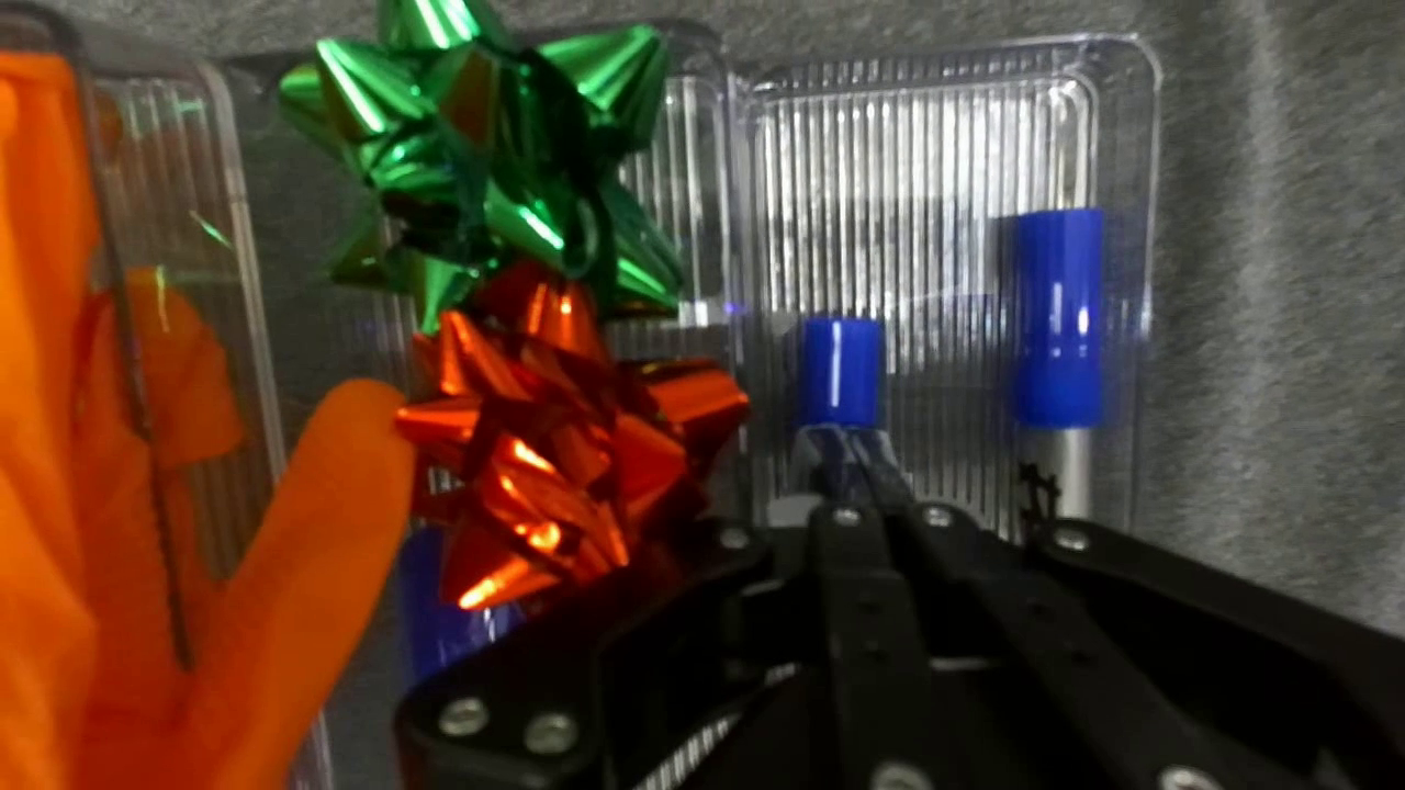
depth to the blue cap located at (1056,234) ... 163 mm
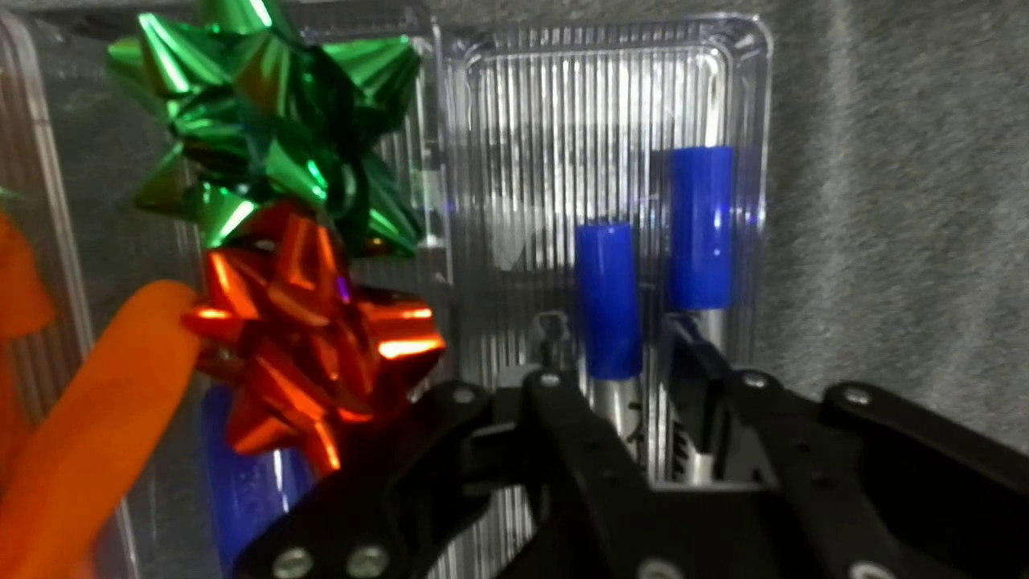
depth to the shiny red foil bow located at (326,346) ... 114 mm
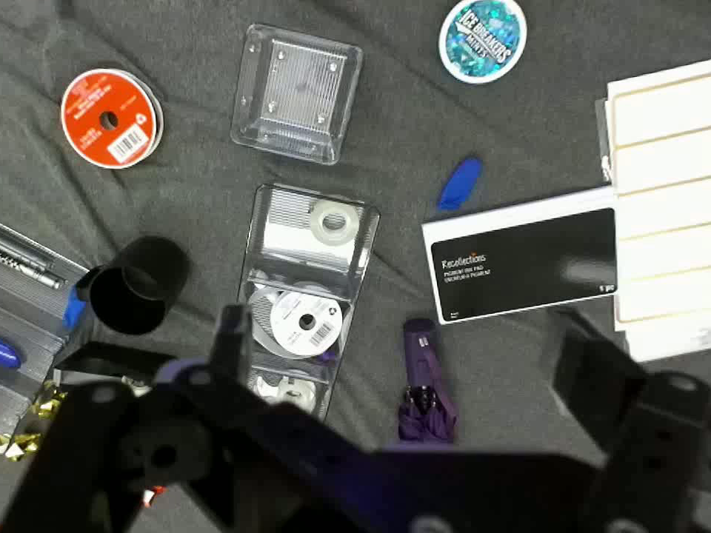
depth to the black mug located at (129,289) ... 634 mm
